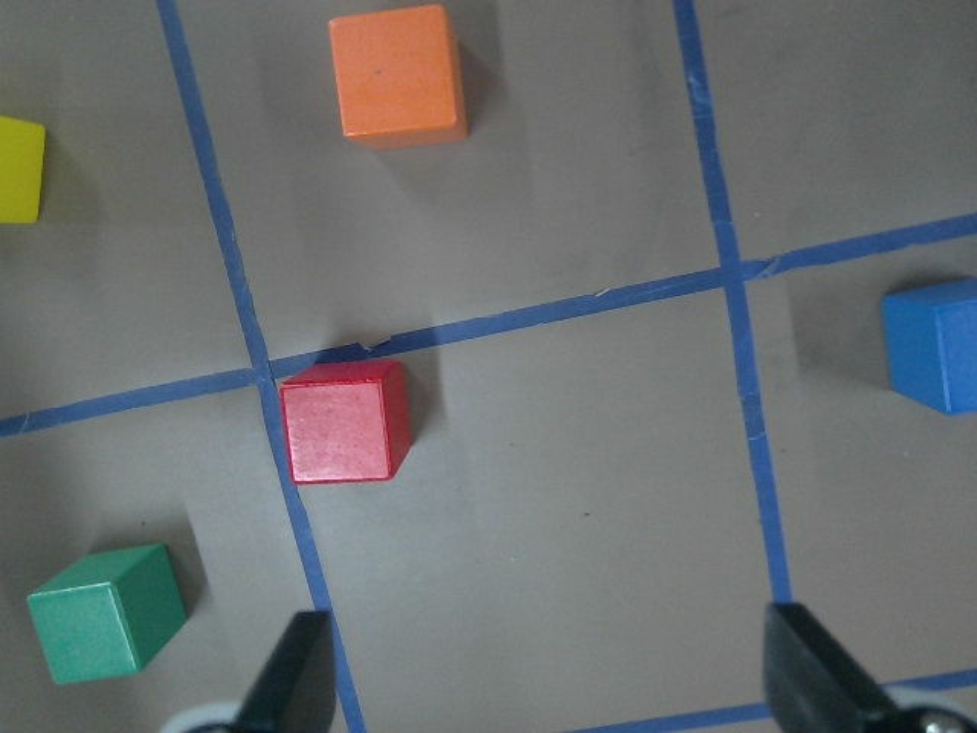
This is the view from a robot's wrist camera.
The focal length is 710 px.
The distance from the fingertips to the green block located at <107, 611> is 11.0 inches.
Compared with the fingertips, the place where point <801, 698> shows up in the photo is lower.
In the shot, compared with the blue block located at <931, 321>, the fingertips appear lower.
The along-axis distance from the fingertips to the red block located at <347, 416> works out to 6.4 inches.
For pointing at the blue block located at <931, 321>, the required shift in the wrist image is up.
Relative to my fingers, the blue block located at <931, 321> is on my right.
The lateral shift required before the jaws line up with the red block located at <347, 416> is 3.1 inches to the left.
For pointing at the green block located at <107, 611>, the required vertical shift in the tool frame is down.
